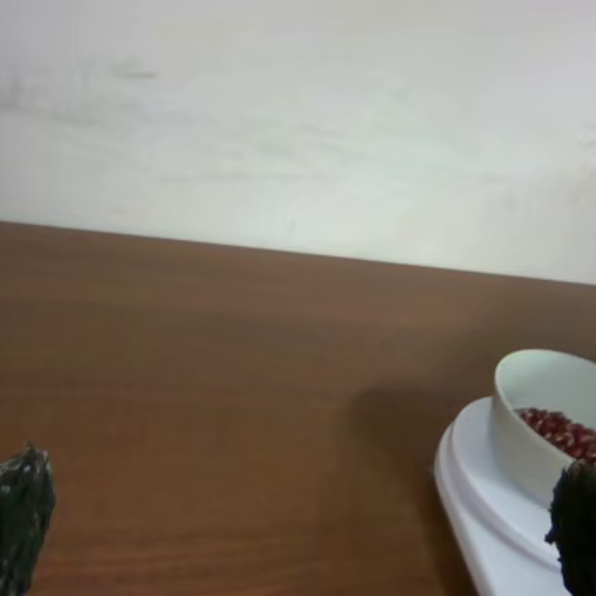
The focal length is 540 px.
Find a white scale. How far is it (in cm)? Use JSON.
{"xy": [500, 522], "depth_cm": 30.1}
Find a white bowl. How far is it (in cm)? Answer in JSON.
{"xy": [548, 379], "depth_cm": 37.9}
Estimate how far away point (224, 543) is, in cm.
29.2
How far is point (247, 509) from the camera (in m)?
0.316
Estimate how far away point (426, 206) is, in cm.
64.6
